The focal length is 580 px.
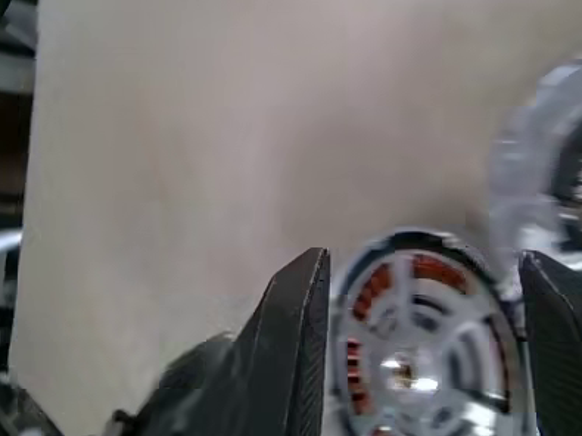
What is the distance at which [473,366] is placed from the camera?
15.5 cm

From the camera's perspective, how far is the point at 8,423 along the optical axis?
0.810 ft

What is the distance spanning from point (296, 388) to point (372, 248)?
118 millimetres

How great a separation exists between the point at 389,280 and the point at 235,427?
0.119 m

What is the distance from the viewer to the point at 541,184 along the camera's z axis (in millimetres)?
151

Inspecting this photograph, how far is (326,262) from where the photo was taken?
0.103 meters

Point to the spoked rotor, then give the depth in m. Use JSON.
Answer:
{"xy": [428, 370], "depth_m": 0.166}

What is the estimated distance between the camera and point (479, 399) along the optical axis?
0.152m

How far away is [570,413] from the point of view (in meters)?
0.074

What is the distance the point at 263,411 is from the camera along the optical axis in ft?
0.216

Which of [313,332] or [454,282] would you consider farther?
[454,282]

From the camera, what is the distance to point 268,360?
2.84 inches

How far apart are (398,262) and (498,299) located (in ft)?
0.110

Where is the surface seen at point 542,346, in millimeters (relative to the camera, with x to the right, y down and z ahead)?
(38, 19, 86)

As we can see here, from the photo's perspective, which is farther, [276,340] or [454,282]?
[454,282]

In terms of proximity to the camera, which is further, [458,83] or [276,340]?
[458,83]

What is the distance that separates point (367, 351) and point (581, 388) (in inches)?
4.56

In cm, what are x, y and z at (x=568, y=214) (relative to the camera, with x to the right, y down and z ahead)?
(7.0, -0.1, 14.3)
